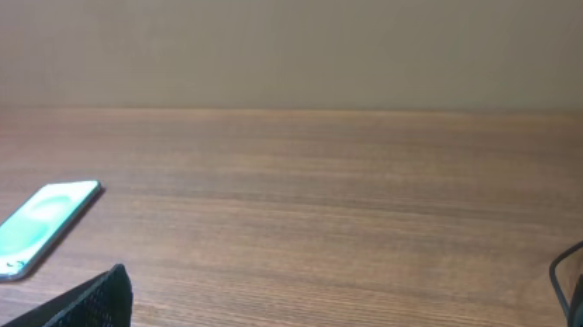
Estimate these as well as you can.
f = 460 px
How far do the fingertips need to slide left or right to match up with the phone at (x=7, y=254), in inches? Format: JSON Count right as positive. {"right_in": -12.0}
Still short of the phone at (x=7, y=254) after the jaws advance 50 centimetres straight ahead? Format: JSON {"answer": false}
